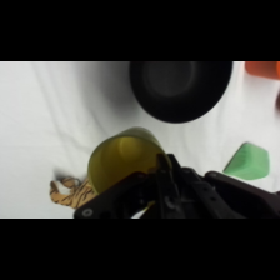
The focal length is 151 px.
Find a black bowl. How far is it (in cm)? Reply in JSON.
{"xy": [181, 88], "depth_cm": 31.1}
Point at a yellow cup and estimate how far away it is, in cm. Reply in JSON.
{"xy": [125, 156], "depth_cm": 20.3}
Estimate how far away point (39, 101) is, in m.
0.287
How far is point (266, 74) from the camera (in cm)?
27.1
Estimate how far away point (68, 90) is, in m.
0.286
